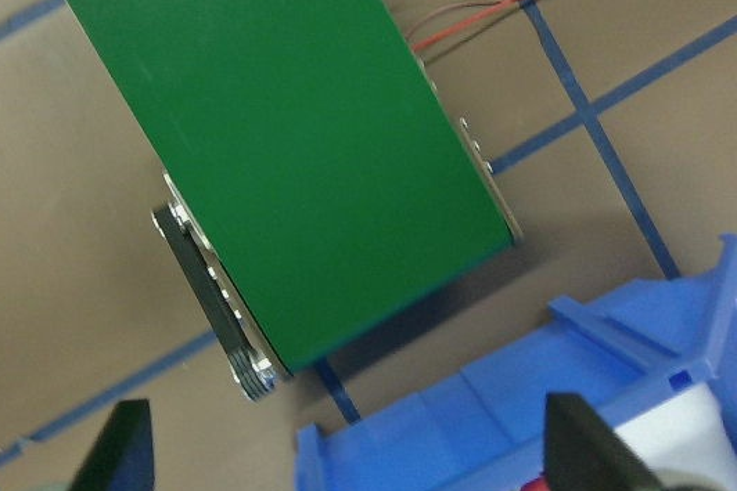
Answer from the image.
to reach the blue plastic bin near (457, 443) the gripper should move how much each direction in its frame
Right by 3.0 inches, then down by 4.2 inches, then forward by 7.0 inches

